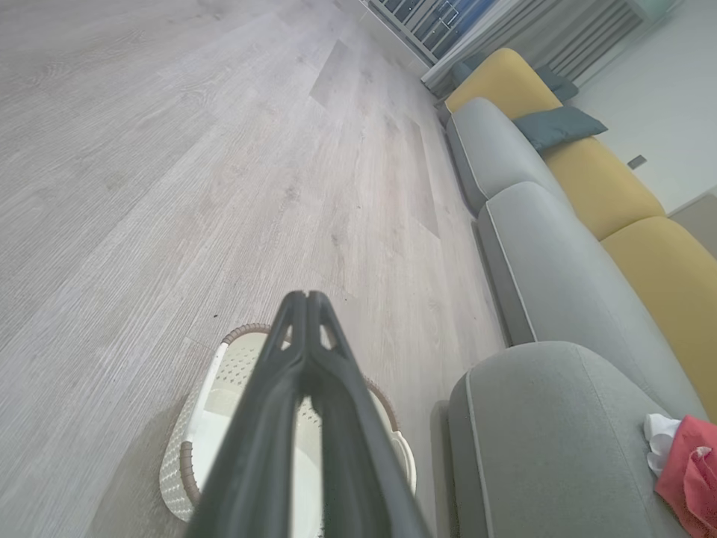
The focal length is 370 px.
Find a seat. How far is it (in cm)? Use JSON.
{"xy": [551, 441], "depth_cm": 58.8}
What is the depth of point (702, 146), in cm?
213.2
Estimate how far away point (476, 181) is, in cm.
203.1
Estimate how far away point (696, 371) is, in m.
1.26
